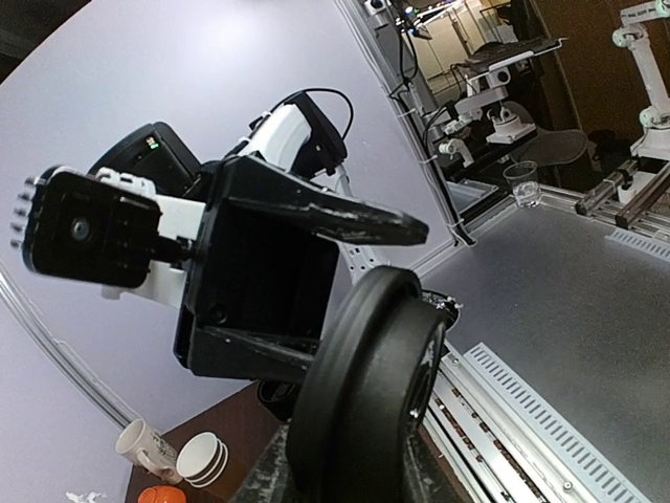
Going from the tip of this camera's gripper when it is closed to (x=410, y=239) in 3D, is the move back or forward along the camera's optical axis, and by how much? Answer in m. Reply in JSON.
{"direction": "forward", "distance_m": 0.021}

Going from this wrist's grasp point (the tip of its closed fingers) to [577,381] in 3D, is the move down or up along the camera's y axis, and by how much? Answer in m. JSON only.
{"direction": "down", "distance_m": 0.107}

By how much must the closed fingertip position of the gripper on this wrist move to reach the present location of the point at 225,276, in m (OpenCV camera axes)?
(-0.050, -0.046, 0.046)

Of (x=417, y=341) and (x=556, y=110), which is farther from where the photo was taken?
(x=556, y=110)

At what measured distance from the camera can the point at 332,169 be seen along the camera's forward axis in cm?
49.0

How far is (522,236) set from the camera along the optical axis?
70.9 cm

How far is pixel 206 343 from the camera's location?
0.13 meters

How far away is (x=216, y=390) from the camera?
825 mm

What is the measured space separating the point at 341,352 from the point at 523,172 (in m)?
0.86

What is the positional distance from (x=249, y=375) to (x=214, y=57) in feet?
2.26

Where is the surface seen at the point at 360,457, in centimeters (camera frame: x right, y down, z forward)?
(0.3, 4.1, 6.7)

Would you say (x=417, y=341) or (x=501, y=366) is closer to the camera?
(x=417, y=341)

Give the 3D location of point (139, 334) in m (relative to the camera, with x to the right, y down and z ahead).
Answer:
(-0.492, 0.174, 0.734)

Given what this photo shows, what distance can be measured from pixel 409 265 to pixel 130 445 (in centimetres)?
73.3

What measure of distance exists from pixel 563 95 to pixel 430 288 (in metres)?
2.84

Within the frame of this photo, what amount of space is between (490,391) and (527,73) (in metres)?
2.99

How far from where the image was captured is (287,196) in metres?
0.12

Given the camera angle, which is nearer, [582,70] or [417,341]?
[417,341]

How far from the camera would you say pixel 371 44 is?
2.062ft

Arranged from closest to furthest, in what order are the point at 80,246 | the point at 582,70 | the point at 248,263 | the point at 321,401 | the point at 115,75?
the point at 321,401, the point at 80,246, the point at 248,263, the point at 115,75, the point at 582,70

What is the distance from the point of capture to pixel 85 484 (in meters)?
0.53

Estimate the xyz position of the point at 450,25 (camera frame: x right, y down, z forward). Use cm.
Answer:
(110.4, -246.8, 300.9)

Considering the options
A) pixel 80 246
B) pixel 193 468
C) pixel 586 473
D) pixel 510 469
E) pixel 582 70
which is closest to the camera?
pixel 80 246

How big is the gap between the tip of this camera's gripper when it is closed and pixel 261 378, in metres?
0.04

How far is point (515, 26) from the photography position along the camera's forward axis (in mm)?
2474

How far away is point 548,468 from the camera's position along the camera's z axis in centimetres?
31.2

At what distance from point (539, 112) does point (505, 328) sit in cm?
283.3
